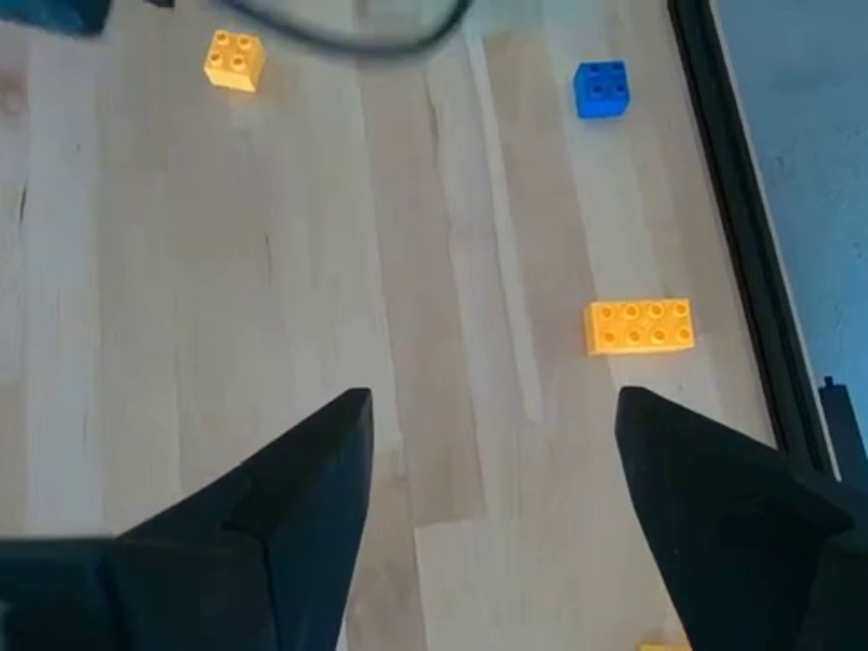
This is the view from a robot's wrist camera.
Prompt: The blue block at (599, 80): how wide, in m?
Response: about 0.037 m

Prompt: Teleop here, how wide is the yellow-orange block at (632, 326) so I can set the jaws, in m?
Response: about 0.033 m

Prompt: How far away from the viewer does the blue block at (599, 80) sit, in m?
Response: about 0.412 m

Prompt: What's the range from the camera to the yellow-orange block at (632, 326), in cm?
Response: about 37.7 cm

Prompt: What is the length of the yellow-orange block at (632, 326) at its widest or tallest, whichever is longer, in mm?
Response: about 69 mm

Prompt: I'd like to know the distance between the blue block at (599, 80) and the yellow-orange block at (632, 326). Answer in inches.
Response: about 7.0 in

